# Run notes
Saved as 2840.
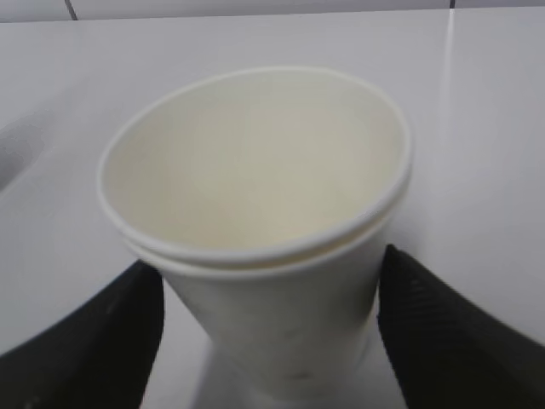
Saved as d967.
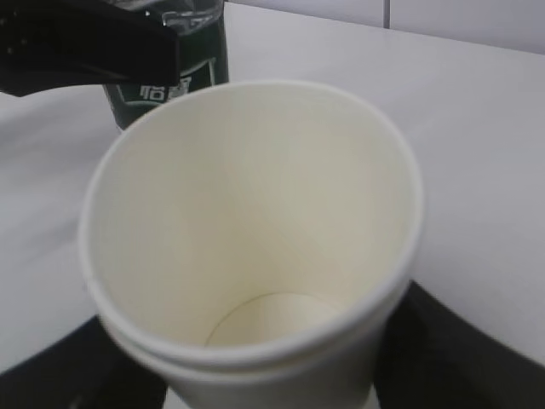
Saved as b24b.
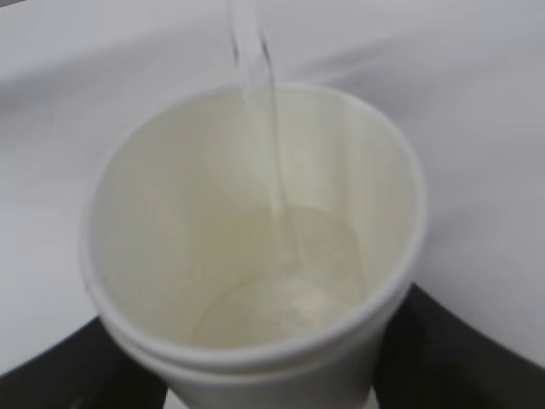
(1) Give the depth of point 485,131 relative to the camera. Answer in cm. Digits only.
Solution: 25.8
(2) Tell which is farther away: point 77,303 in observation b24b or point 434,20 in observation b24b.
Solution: point 434,20 in observation b24b
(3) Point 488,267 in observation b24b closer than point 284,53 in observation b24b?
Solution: yes
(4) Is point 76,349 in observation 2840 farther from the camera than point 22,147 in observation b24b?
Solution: no
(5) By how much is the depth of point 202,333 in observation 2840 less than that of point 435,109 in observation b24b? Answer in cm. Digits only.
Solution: 12.1
